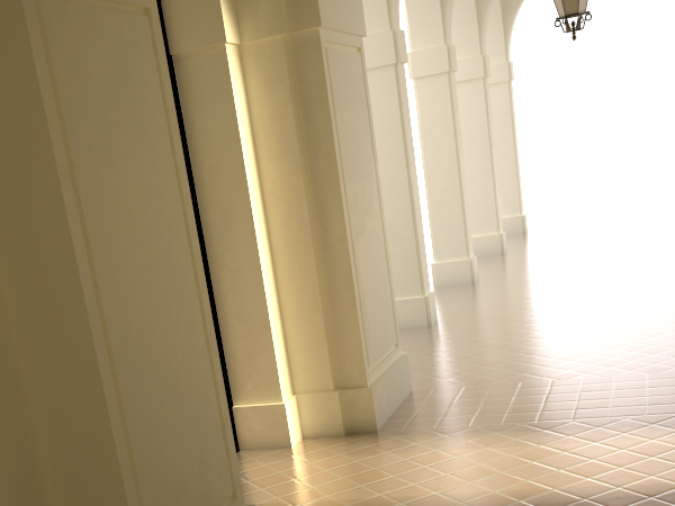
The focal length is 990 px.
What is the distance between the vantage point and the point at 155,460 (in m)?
5.18

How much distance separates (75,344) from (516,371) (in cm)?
681

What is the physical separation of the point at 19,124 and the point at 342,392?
201 inches

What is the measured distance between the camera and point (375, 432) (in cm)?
912

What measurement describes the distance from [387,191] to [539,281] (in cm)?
398

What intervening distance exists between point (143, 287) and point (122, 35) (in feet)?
4.37

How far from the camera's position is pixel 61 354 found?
15.8ft

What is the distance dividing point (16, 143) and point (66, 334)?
0.93 metres

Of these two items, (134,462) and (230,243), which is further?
(230,243)

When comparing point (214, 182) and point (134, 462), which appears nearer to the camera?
point (134, 462)

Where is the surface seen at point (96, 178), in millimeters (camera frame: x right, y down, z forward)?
(-1208, -373, 5019)

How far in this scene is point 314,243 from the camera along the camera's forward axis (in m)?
9.09

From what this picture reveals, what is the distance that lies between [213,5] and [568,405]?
4.67 metres

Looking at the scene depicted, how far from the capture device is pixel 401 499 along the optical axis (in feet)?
23.6

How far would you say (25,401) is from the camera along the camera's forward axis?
4886 mm

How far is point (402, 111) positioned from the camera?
46.2 feet

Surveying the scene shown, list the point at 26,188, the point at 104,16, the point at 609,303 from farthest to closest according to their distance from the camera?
the point at 609,303, the point at 104,16, the point at 26,188

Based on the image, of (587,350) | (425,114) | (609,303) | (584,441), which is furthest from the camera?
(425,114)

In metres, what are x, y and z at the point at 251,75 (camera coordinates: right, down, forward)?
(-0.76, -1.51, 9.01)

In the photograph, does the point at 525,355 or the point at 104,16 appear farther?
the point at 525,355

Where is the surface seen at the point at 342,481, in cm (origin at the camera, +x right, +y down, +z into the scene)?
(5, 182, 780)

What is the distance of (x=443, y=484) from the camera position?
24.3ft

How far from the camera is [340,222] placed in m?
9.04
